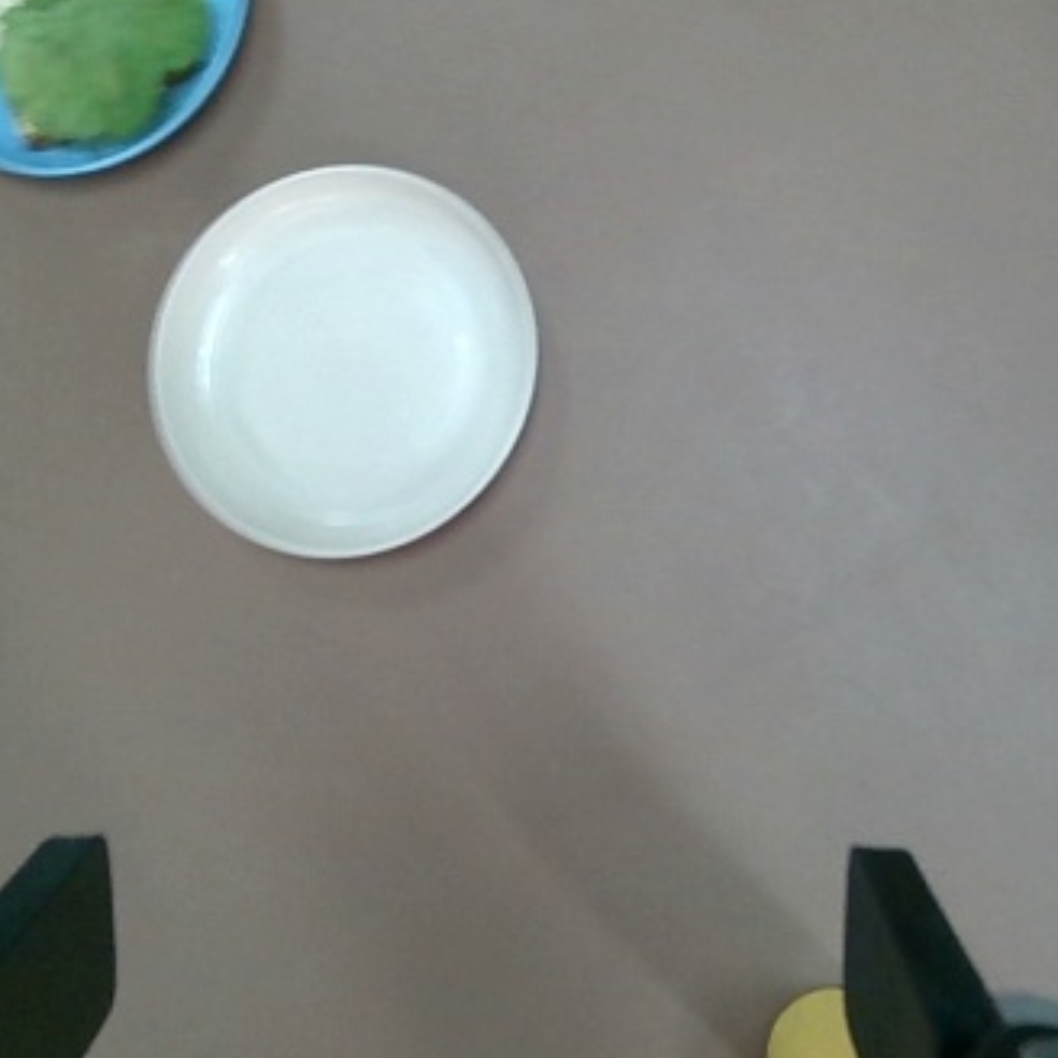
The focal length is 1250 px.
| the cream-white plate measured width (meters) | 0.20 |
